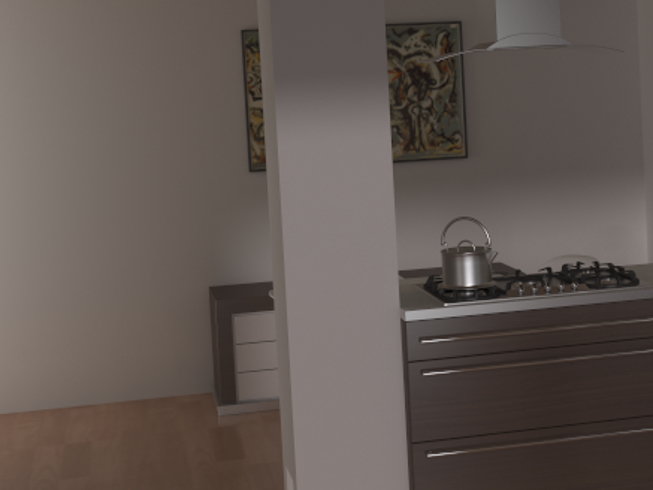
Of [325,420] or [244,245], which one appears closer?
[325,420]

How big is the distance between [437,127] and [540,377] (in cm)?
313

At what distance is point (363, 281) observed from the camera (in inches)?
185

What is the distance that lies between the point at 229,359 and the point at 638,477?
9.15 feet

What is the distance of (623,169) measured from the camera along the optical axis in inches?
310

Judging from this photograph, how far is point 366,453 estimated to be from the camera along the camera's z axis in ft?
15.6

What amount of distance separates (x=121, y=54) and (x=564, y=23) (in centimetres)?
257

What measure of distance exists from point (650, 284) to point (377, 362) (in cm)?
105

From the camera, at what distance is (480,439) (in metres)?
4.74

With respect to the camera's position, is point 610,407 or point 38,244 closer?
point 610,407

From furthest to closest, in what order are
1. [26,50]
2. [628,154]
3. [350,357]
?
[628,154] > [26,50] > [350,357]

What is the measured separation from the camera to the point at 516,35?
187 inches

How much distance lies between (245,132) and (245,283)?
2.80ft

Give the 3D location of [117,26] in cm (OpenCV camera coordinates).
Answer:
(-115, -121, 733)

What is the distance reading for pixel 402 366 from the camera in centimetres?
474

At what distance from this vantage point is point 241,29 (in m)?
7.43

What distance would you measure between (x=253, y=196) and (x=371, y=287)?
2.94m

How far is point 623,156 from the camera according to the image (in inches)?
310

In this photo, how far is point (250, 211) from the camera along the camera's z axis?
756cm

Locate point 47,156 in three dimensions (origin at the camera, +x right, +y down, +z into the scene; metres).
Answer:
(-1.52, -0.49, 7.35)

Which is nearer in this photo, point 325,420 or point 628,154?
point 325,420

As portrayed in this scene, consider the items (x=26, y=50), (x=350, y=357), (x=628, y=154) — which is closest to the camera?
(x=350, y=357)

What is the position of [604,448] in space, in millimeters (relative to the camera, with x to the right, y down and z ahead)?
(1010, 740, 4817)
